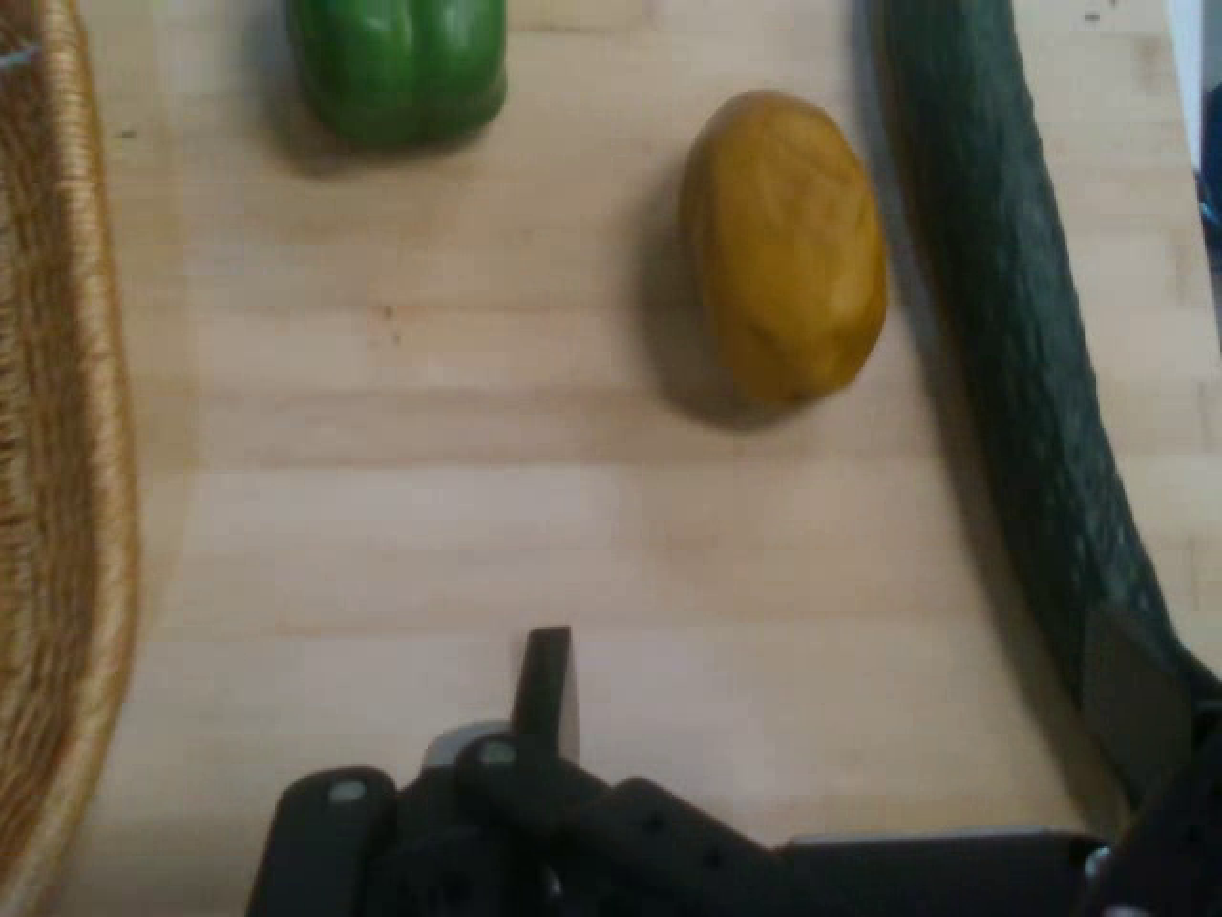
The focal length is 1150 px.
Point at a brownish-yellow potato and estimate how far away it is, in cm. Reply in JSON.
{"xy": [783, 245], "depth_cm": 31.2}
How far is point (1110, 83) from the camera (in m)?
0.39
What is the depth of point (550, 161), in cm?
36.9
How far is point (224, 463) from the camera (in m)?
0.34
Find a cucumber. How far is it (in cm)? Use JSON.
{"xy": [1011, 325], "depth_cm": 33.7}
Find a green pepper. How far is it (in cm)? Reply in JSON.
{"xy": [398, 67], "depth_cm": 32.3}
